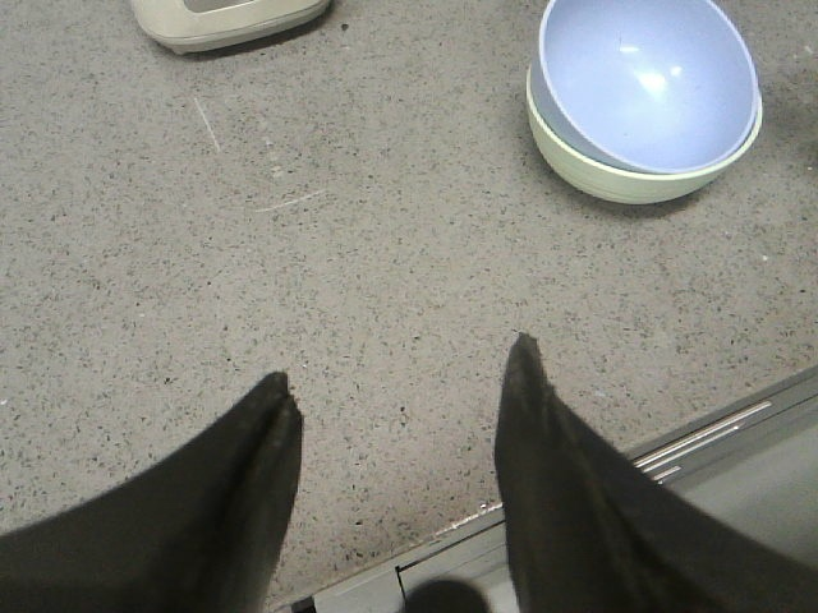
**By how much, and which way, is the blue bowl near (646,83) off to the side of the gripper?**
The arm's lateral step to align the jaws with the blue bowl is 16.0 centimetres right.

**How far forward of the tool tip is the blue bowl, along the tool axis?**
Counting only the direction the gripper points, the blue bowl is ahead of the jaw tips by 33.4 centimetres.

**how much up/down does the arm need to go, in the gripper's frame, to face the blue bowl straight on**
In the end effector's frame, the blue bowl's up/down displacement from the approach line is 4.7 centimetres up.

